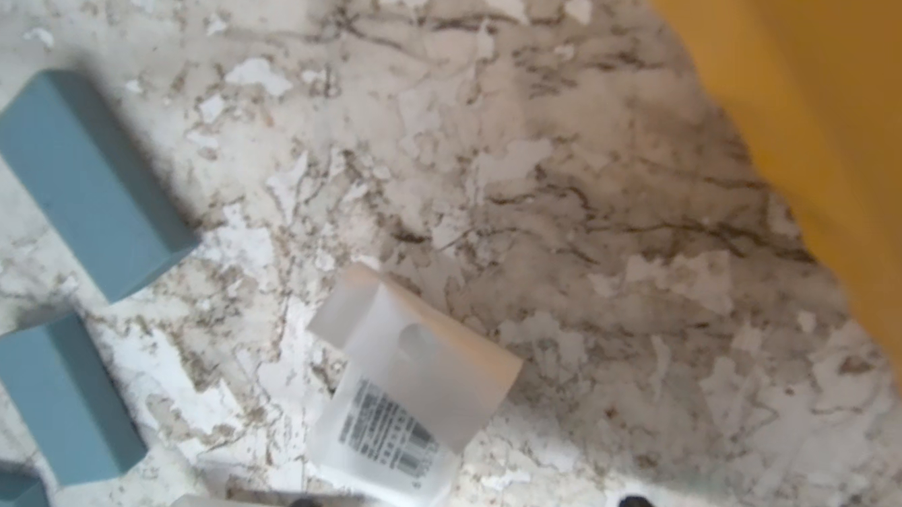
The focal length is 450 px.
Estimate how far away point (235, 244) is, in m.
0.109
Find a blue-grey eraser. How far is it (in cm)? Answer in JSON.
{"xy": [59, 140], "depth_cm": 9.8}
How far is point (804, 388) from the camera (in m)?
0.095
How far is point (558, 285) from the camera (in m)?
0.098
